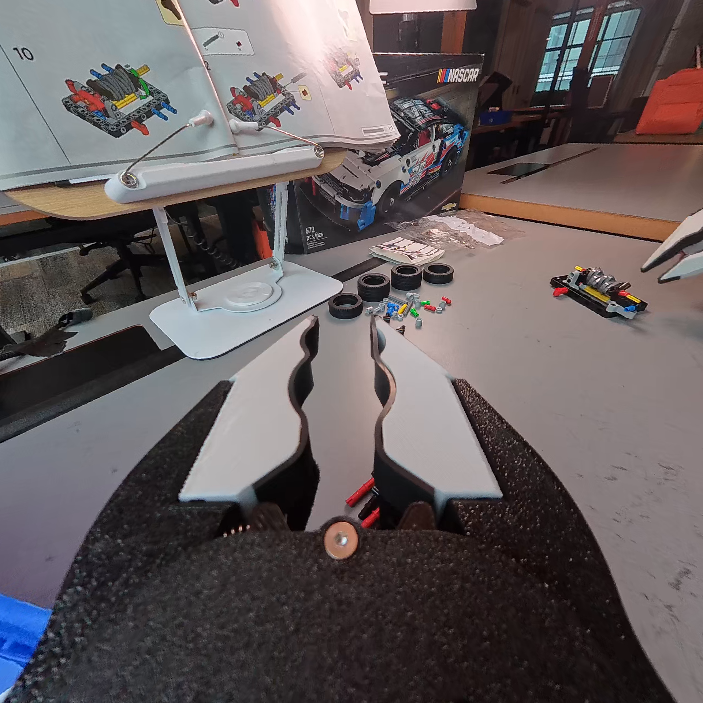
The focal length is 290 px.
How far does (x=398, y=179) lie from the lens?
1.800 ft

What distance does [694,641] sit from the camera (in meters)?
0.136

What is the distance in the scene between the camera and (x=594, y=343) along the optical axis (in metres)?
0.301

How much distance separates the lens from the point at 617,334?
0.312 m

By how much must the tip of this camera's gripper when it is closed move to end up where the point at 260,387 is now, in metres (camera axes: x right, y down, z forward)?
(-0.028, 0.026, -0.061)

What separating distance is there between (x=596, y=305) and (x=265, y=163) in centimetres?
39.5

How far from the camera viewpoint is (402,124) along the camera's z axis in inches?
19.58

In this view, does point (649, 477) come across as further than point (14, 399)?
No

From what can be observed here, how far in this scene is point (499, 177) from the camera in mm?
812

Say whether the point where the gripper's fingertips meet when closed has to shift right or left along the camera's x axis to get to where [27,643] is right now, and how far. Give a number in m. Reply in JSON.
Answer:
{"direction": "left", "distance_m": 0.095}

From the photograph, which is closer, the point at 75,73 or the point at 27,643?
the point at 27,643

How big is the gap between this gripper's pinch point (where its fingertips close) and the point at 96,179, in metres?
0.234

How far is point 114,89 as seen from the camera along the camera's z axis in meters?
0.221

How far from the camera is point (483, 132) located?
284.8cm

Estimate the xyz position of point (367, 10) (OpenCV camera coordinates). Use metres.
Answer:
(0.025, -0.552, 0.478)

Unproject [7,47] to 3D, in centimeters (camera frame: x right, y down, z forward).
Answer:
(-22.0, -19.4, 18.8)

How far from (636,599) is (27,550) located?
34.0 cm

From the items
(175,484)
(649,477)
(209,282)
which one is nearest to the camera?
(175,484)

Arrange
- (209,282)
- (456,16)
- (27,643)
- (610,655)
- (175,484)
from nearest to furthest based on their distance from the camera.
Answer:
(610,655)
(175,484)
(27,643)
(209,282)
(456,16)

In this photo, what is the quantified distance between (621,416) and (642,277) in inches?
11.59

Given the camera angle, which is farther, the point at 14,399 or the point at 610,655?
the point at 14,399

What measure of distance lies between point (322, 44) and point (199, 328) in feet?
1.170

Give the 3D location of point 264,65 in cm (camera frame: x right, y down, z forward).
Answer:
(-8.4, -27.5, 28.4)

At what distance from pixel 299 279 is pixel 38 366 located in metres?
0.315

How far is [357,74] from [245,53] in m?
0.168

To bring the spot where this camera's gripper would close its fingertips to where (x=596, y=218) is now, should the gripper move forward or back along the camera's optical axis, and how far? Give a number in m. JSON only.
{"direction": "forward", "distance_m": 0.384}

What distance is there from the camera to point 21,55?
192 mm
